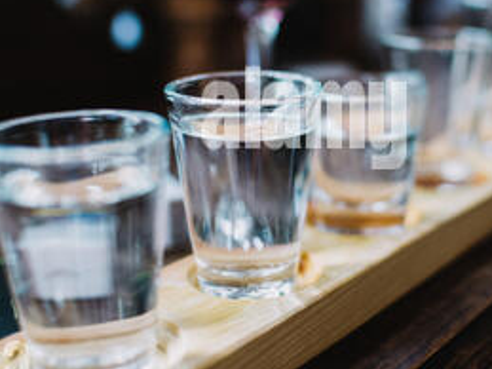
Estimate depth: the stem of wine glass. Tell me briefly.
It's 47.0 cm away.
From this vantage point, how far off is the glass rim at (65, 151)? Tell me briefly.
28.8 cm from the camera.
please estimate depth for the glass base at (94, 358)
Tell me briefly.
The camera is 30.5 cm from the glass base at (94, 358).
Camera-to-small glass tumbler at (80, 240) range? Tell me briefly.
It's roughly 29.6 cm from the lens.
